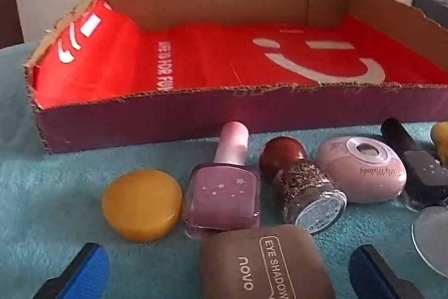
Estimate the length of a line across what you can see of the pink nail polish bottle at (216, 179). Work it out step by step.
Real size ≈ 3.3 cm
Endpoints: (187, 185), (255, 172)
Apparent size = √((255 - 187)² + (185 - 172)²) = 69 px
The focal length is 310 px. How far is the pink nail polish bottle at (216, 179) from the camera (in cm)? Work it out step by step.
Distance from the camera = focal length · real size / apparent size = 310 · 3.3 / 69 = 14.8 cm
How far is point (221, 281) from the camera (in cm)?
10.4
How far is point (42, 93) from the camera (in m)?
0.154
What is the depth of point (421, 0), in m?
1.081
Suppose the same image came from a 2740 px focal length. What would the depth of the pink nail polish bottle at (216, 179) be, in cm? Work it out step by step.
Distance from the camera = focal length · real size / apparent size = 2740 · 3.3 / 69 = 131.0 cm
